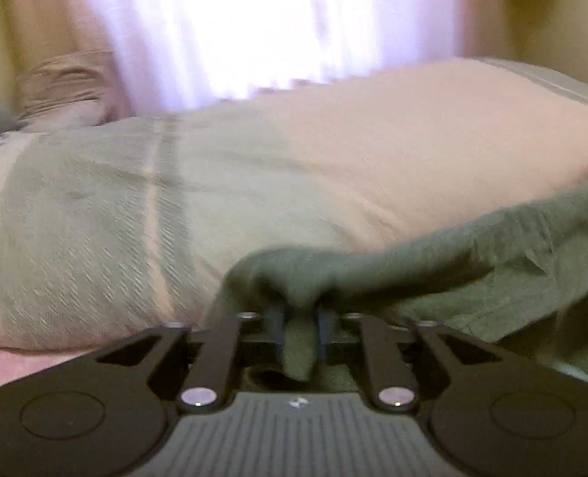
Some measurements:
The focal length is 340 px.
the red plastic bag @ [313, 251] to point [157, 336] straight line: not in the image
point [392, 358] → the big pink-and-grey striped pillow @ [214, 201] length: 43.7 centimeters
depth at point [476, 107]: 64.4 centimeters
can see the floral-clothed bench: N
